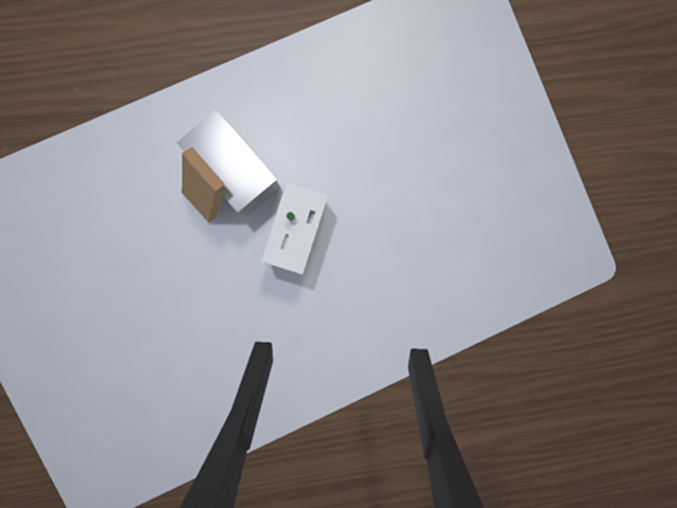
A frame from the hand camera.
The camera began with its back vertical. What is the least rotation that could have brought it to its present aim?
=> 86 deg.
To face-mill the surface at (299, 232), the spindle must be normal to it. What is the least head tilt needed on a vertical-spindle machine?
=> 0 deg.
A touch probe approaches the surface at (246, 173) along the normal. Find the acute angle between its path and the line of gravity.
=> 0 deg.
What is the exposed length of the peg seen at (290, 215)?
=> 1.3 cm.
